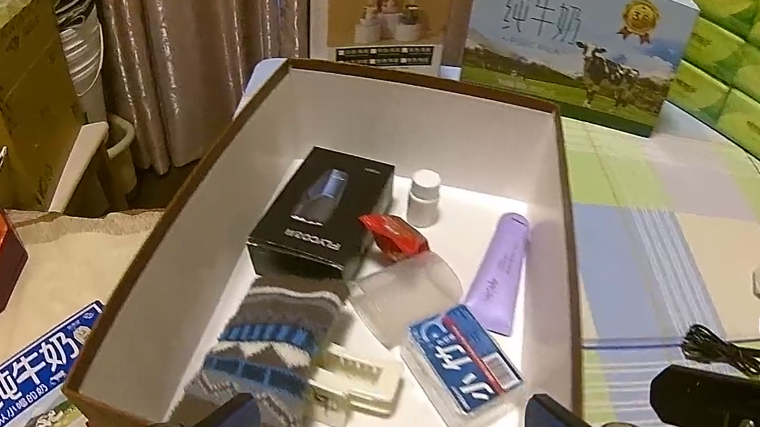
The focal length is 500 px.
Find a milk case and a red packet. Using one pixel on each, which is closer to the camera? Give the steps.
Milk case: at (575, 33), depth ≈ 50.5 cm
Red packet: at (397, 242), depth ≈ 36.7 cm
Comparison: 36.7 < 50.5
Closer to the camera: red packet
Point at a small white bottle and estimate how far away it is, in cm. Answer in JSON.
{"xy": [424, 196], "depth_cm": 41.3}
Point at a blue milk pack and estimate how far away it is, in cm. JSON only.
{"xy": [38, 377], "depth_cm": 47.3}
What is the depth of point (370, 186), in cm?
40.5
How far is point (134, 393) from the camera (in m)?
0.26
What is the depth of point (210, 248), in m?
0.34
